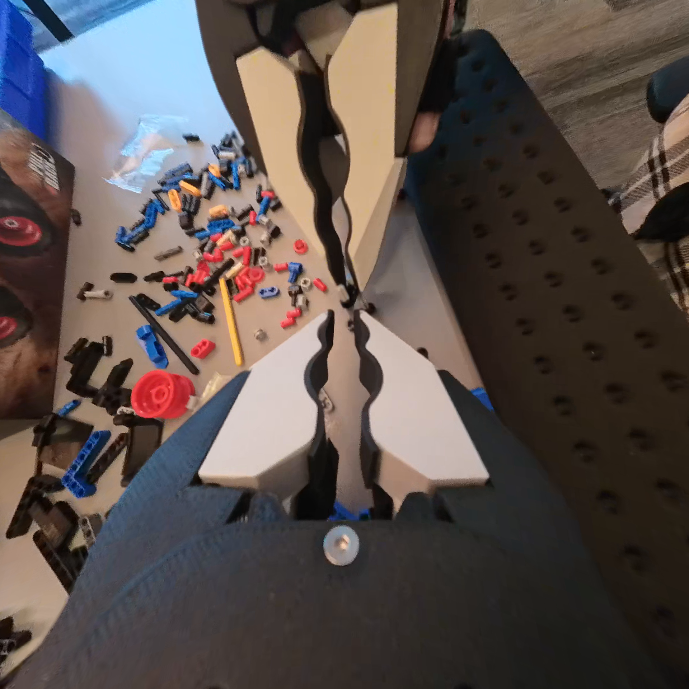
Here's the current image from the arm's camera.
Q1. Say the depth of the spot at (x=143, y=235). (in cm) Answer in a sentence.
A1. Seen from the camera, the spot at (x=143, y=235) lies at a depth of 24.9 centimeters.

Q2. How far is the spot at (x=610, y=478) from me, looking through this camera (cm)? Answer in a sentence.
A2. The estimated depth of the spot at (x=610, y=478) from the camera is 13.0 centimeters.

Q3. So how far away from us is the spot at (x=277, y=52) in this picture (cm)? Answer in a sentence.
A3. Looking through the camera, the spot at (x=277, y=52) is about 11.6 centimeters away.

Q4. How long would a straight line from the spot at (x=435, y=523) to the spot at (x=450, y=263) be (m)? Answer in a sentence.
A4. The actual distance between the spot at (x=435, y=523) and the spot at (x=450, y=263) is close to 0.158 meters.

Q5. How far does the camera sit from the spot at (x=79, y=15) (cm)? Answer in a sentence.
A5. The spot at (x=79, y=15) appears at a camera distance of 186.5 centimeters.

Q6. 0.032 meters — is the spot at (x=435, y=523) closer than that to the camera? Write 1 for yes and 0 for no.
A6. 0

